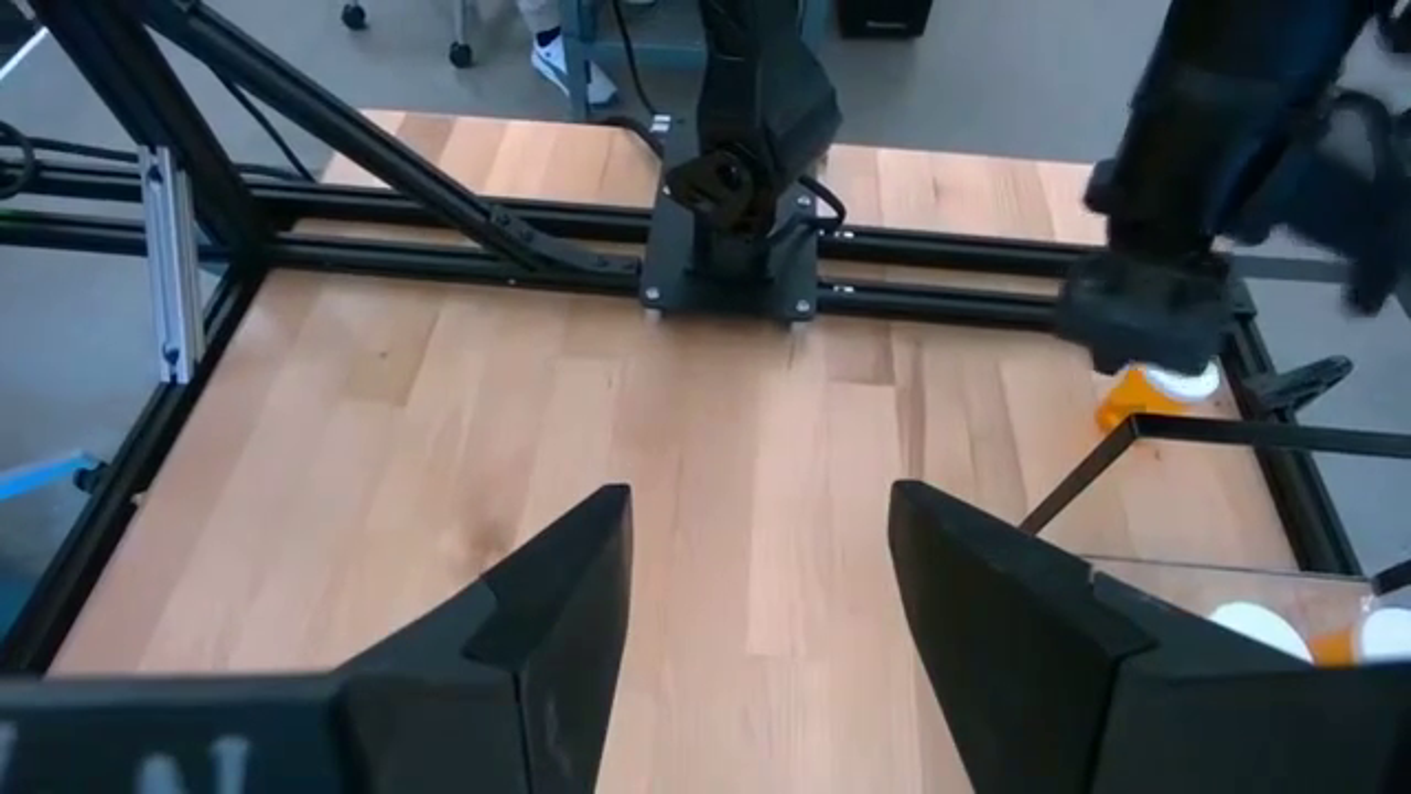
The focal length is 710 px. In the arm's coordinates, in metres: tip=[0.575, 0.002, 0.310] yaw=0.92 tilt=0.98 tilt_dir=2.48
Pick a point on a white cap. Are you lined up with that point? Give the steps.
White cap: at (1257, 616)
Going straight down, the gripper lands at: (712, 781)
Offset right in the image ≈ 0.230 m
Offset up in the image ≈ 0.048 m
Image right, in the arm's axes = (cos(yaw), sin(yaw)) = (cos(0.92), sin(0.92)) = (0.606, 0.796)
Image up, in the arm's axes = (-sin(yaw), cos(yaw)) = (-0.796, 0.606)
Move = offset right * image right + offset up * image up = 0.230 * (0.606, 0.796) + 0.048 * (-0.796, 0.606) = (0.101, 0.212) m
Target = tip + move = (0.575, 0.002) + (0.101, 0.212) = (0.676, 0.214) m
Distance to move = sqrt(0.101^2 + 0.212^2) = 0.235 m
Lined up (within 0.02 m)? 0.235 >= 0.02, so no
